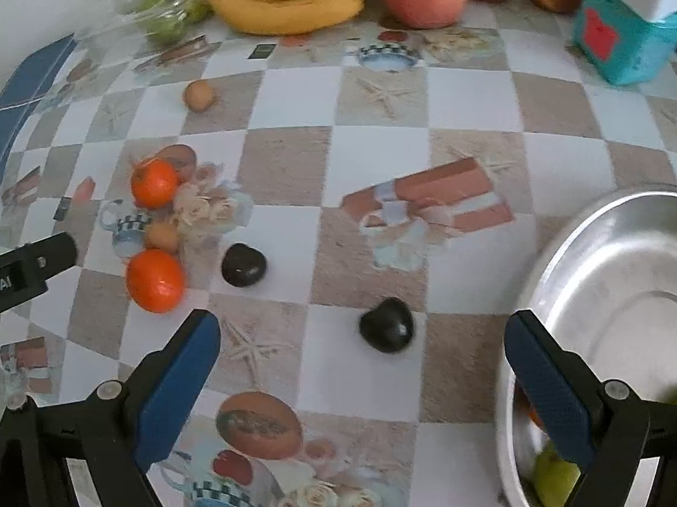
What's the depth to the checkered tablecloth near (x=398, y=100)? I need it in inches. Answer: Close to 10.2 in.
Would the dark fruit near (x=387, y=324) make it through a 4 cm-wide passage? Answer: Yes.
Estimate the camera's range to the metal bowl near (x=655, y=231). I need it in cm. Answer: It's about 18.3 cm away.
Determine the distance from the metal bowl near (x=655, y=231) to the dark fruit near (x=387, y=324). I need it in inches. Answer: That's roughly 7.3 in.
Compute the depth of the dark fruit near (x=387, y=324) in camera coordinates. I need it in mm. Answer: About 176 mm.
